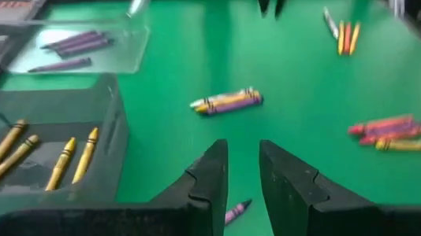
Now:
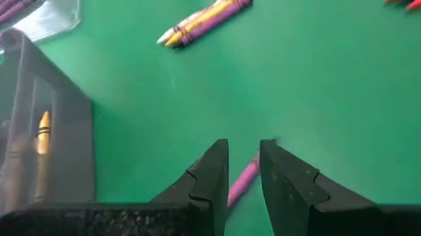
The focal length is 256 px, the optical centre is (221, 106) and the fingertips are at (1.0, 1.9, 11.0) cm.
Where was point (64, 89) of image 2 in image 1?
[117, 116]
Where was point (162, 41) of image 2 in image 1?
[194, 106]
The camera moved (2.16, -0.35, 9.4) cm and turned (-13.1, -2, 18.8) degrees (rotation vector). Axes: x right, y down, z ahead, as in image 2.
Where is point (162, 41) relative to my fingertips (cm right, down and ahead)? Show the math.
Match in image 1: (194, 106)
Lens distortion: small
Corrected for the turn = (194, 106) rotated by (13.1, 2, -18.8) degrees = (194, 55)
Parallax in x = 194 − 162 = 32 px
Pixels from centre = 194 − 221 = -27 px
Depth = (focal length × move right − pixels from centre × move ahead) ÷ parallax = (256 × 2.16 − (-27) × 9.4) ÷ 32 = (552.96 − (-253.8)) ÷ 32 = 806.76 ÷ 32 = 25.2 cm
Right of the camera = (x − centre x) × depth ÷ focal length = (162 − 221) × 25.2 ÷ 256 = -5.8 cm
Down from the camera = (y − centre y) × depth ÷ focal length = (41 − 106) × 25.2 ÷ 256 = -6.4 cm
From the fingertips = (right, down, depth) − fingertips = (-5.8, -6.4, 25.2) − (1.0, 1.9, 11.0) = (-6.8, -8.3, 14.2) cm
If I closed now, would that point be between the fingertips? no
